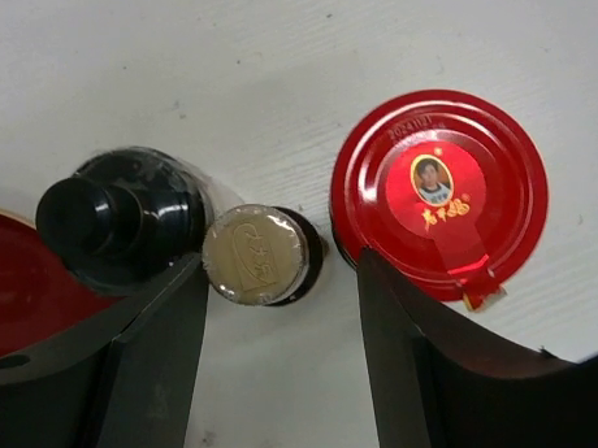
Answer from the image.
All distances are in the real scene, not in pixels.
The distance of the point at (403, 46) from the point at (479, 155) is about 166 mm.
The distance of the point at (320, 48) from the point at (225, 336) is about 176 mm.
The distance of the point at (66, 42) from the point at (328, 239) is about 202 mm.
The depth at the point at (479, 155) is 154 mm.
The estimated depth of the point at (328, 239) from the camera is 290 mm.
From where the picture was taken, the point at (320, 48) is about 300 mm away.
